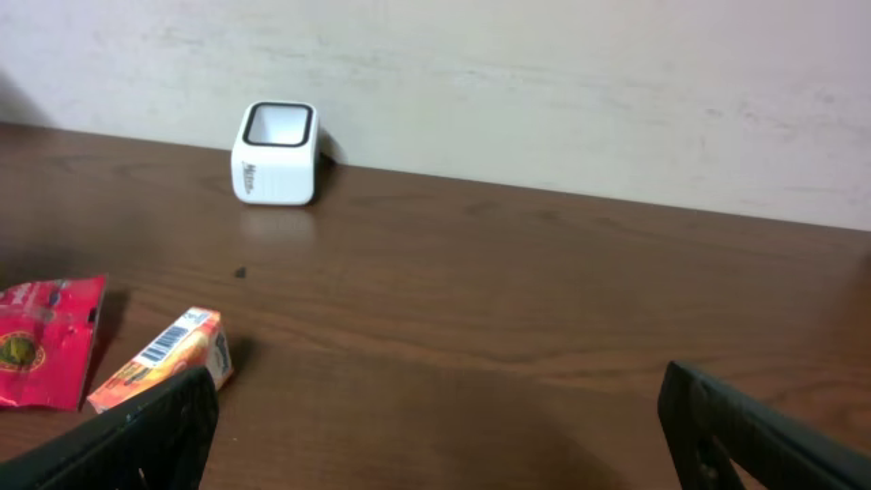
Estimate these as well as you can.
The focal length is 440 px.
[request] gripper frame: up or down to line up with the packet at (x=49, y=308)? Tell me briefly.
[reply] It's down.
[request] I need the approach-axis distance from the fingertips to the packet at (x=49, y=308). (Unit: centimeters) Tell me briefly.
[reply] 17.4cm in the pointing direction.
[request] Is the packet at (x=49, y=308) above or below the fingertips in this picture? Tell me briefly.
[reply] The packet at (x=49, y=308) appears above the fingertips in the picture.
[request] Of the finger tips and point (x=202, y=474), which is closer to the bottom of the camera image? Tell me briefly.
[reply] Point (x=202, y=474) is closer to the bottom edge than the finger tips.
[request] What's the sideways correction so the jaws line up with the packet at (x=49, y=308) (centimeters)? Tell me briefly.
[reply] Close to 25.7cm left.
